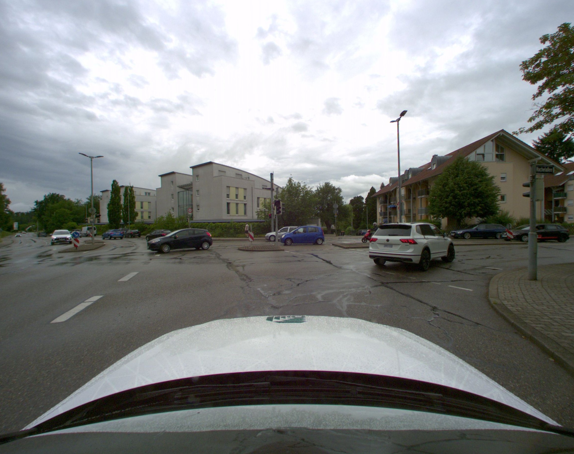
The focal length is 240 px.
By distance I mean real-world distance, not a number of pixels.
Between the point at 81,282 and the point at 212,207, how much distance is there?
36.3 m

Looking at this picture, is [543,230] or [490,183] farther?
[490,183]

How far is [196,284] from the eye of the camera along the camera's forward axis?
6.46 metres

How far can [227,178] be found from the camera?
135ft

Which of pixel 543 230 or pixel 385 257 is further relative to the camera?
pixel 543 230

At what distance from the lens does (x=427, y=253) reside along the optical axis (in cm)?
853

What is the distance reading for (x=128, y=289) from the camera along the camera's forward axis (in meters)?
6.09

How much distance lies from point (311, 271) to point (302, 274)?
2.14 feet

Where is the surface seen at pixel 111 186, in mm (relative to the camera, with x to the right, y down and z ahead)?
(-42725, -9799, 57164)

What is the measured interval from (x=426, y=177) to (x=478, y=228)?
15.0 metres

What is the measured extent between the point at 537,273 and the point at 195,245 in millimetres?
15672

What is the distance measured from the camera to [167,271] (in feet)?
28.5

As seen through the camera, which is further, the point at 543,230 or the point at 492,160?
the point at 492,160

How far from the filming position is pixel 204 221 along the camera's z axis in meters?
42.1

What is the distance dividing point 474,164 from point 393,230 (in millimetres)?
27301

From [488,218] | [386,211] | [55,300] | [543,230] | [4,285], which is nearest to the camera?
[55,300]

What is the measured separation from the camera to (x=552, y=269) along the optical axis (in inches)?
306

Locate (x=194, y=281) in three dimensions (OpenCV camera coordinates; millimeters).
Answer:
(-2694, 1542, 6884)

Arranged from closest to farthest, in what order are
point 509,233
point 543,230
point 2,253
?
1. point 509,233
2. point 543,230
3. point 2,253

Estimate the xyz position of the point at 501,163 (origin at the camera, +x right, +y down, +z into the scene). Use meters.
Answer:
(27.82, -8.09, 31.69)

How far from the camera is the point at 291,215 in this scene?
28.9m

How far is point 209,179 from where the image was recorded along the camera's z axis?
42224 millimetres

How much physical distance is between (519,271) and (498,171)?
32.5 m
